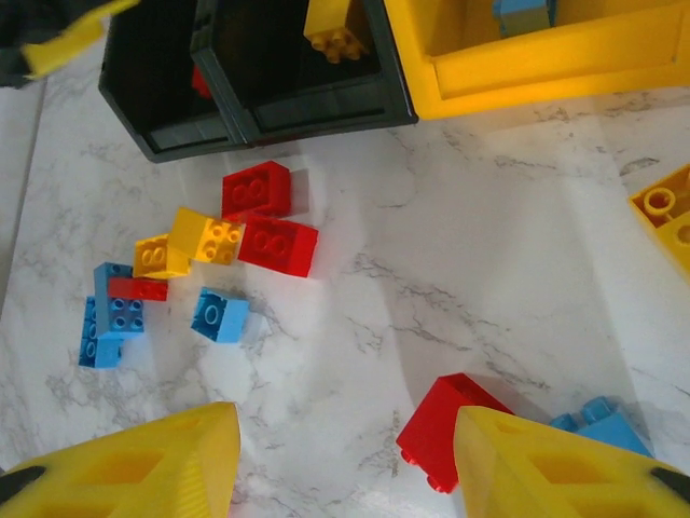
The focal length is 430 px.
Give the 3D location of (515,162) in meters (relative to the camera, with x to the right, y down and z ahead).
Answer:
(0.087, -0.051, 0.214)

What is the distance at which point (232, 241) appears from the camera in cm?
31.3

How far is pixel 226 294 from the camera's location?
31.9 centimetres

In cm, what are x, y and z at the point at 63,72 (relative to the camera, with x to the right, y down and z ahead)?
(-37.5, -25.3, 56.0)

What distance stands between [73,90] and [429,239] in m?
0.535

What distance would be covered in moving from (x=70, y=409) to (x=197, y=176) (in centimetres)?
27.4

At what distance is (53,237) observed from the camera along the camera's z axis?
50.3 centimetres

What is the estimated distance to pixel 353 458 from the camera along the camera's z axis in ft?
0.791

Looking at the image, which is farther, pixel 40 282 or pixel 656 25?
pixel 40 282

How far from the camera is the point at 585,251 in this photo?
191mm

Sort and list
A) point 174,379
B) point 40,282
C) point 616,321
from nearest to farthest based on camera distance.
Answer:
point 616,321 → point 174,379 → point 40,282

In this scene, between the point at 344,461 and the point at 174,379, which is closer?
the point at 344,461

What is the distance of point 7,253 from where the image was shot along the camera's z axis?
58.2 centimetres

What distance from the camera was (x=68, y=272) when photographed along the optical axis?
469 millimetres

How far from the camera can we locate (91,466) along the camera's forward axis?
2.58 inches

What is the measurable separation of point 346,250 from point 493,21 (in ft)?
0.492

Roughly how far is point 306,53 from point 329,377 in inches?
8.79

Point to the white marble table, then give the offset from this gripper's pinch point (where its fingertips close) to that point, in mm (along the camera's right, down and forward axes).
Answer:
[485, 270], offset (71, -32, 122)

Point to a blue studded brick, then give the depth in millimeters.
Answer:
(604, 426), 152 millimeters
